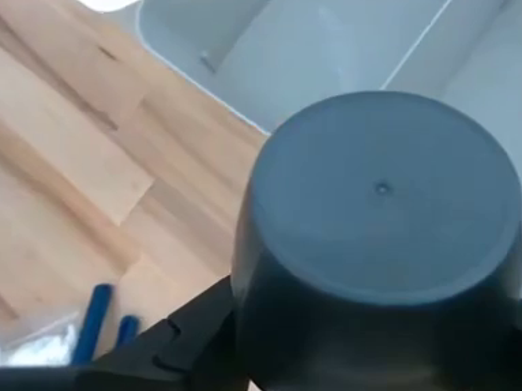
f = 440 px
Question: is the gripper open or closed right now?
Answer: can't tell, it's mostly hidden

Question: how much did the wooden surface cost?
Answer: can't tell from a photo

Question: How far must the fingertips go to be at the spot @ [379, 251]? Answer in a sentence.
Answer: I'd put it at 1.8 in.

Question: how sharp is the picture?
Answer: it's a bit soft and blurry overall.

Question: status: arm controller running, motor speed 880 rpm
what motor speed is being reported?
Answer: 880 rpm

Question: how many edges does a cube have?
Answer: twelve edges

